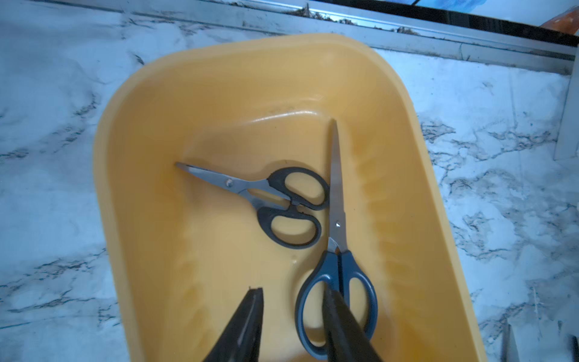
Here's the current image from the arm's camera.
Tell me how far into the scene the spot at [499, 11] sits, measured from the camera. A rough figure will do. 234 mm.
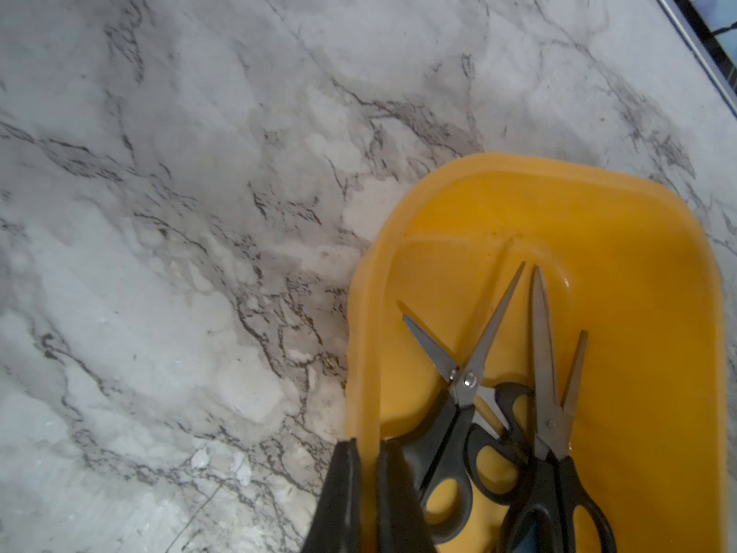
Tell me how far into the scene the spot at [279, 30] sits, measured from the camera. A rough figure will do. 147 mm.
